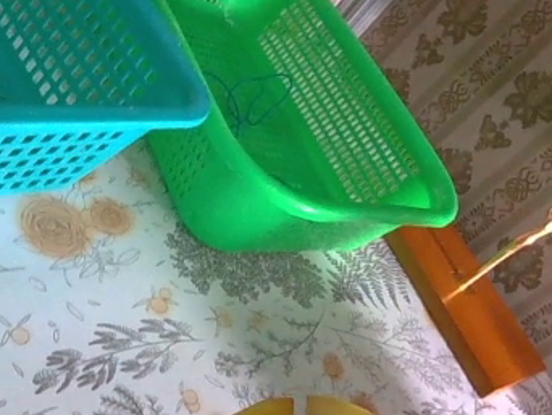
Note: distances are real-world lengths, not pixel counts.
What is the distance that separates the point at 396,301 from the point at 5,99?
1.160ft

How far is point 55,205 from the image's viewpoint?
15.16 inches

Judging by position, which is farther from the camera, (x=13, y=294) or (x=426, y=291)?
(x=426, y=291)

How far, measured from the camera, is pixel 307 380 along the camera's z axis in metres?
0.425

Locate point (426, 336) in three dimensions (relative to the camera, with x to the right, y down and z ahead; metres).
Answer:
(0.134, 0.114, 0.553)

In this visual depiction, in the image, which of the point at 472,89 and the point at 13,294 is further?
the point at 472,89

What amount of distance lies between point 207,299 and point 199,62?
26.9cm

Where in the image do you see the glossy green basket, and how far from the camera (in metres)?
[334,89], 0.621 metres

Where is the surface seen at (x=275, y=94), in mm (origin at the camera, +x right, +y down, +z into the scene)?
(0, -117, 650)

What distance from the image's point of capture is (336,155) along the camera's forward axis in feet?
1.993

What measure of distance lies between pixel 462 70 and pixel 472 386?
0.403 m

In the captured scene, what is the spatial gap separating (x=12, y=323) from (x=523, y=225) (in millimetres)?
592

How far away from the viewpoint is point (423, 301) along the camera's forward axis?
587mm

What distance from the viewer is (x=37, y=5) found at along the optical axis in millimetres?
423

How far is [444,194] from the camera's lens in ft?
1.739

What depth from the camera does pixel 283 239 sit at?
45.1 centimetres

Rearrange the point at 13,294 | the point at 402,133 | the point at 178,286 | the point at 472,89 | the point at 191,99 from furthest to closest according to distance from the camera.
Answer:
the point at 472,89 → the point at 402,133 → the point at 178,286 → the point at 191,99 → the point at 13,294

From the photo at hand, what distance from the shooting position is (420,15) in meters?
0.811
